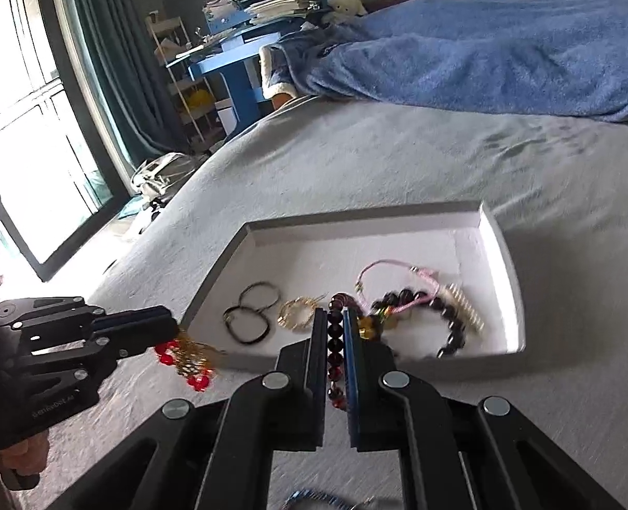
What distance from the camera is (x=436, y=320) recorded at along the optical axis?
25.2 cm

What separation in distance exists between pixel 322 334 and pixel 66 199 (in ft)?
7.163

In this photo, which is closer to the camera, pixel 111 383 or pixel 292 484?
pixel 292 484

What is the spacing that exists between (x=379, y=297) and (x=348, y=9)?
1.518 m

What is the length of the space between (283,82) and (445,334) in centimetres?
90.3

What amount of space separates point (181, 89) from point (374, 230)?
2061 mm

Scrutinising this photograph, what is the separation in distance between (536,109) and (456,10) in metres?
0.452

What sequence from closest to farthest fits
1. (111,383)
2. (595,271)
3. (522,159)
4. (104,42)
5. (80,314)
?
(80,314)
(595,271)
(111,383)
(522,159)
(104,42)

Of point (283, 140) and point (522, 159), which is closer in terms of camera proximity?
point (522, 159)

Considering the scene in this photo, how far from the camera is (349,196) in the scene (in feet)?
1.492

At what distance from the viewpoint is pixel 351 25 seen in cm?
98.3

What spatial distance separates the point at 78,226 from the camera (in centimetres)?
165.5

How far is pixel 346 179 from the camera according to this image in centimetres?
49.7

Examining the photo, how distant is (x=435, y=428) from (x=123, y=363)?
14.37 inches

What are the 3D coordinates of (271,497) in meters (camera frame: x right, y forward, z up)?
(-0.032, 0.175, -0.170)

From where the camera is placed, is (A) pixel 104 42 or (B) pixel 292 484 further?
(A) pixel 104 42

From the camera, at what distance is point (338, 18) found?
1.234m

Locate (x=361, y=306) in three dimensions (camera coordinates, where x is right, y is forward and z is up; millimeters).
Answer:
(44, 291, -48)

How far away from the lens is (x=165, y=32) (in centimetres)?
159.1

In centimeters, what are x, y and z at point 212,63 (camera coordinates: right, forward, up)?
(-54.2, 138.1, 98.4)

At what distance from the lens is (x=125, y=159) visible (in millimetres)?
1699

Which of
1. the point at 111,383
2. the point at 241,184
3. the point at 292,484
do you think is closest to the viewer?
the point at 292,484

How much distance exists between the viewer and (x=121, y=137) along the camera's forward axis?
157.7cm
